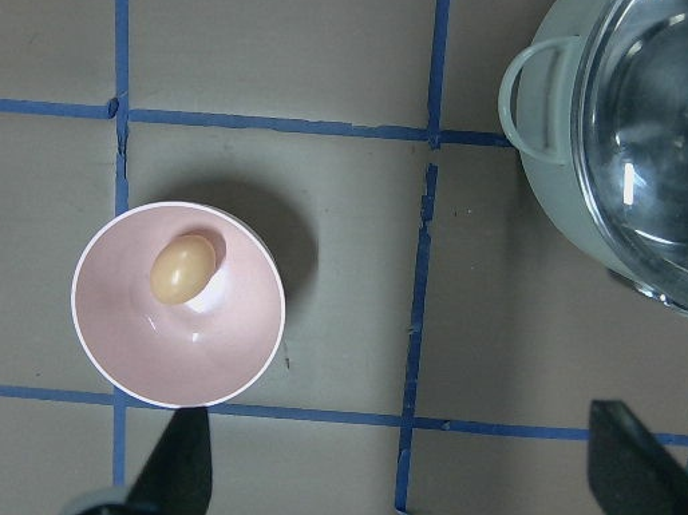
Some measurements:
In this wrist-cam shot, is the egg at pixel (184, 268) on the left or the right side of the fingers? left
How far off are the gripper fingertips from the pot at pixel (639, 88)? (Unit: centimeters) 34.9 cm
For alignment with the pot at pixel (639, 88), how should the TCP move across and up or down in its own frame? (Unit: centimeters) right by 18.5 cm / up by 10.1 cm
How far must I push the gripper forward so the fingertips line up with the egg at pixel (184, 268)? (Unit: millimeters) 293 mm
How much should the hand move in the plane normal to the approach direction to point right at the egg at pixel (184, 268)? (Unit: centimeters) left by 13.4 cm / down by 2.8 cm
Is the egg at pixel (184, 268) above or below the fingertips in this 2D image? above
